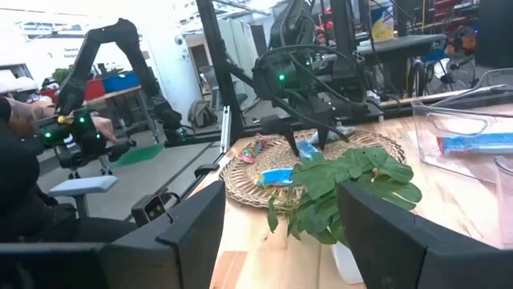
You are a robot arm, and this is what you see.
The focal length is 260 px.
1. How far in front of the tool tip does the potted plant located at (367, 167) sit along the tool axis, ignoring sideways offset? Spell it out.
Twelve centimetres.
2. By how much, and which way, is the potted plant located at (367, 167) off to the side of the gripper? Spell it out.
Right: nine centimetres.
